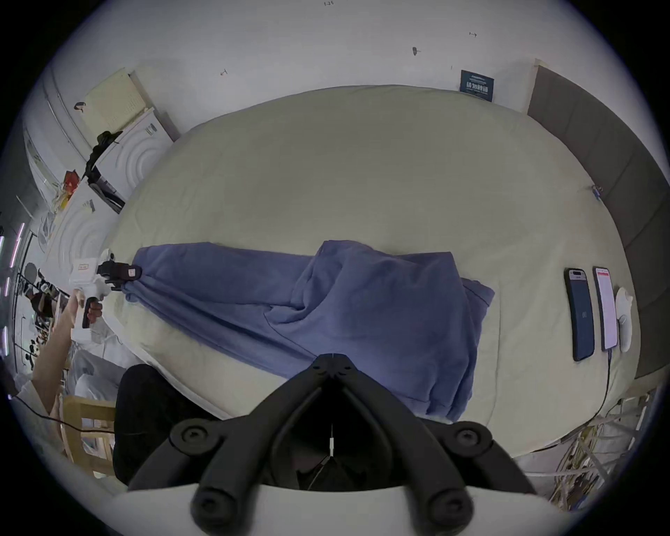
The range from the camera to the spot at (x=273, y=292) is 24 centimeters.
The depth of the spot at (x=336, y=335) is 19 centimeters.
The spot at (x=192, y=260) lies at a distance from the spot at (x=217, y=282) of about 8 centimeters.
